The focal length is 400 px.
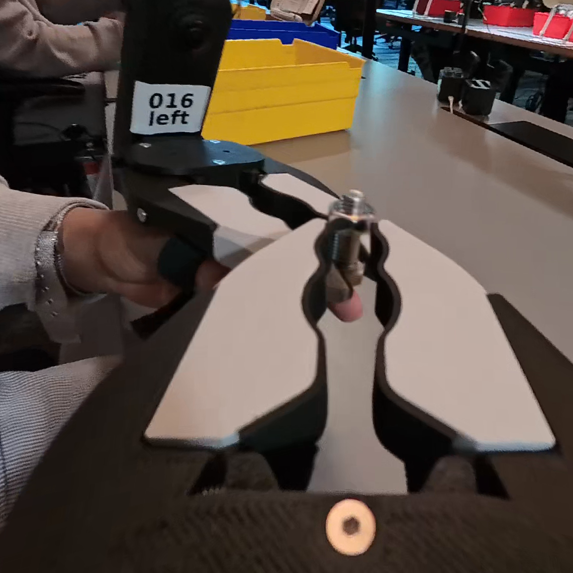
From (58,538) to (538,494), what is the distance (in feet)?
0.213

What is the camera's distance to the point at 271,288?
0.325 ft

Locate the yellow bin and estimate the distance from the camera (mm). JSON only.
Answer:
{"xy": [283, 88], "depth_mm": 526}

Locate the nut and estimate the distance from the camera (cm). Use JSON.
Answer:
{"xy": [351, 214], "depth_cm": 14.0}

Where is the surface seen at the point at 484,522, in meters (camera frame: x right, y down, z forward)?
(0.026, 0.030, 0.051)

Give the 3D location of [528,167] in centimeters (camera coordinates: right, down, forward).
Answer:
(34.4, -16.8, 50.6)

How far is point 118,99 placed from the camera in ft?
0.741

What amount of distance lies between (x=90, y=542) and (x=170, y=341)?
3.5cm

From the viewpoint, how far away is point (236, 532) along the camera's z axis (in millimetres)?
55

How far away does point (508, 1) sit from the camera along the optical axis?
223.1 cm

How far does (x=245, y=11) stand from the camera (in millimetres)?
1308

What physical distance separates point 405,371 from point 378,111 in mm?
733

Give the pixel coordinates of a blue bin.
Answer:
(283,31)

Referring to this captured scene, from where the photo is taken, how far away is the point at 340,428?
23.2cm

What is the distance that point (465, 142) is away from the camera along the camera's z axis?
0.580 m

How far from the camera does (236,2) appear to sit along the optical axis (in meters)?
1.325
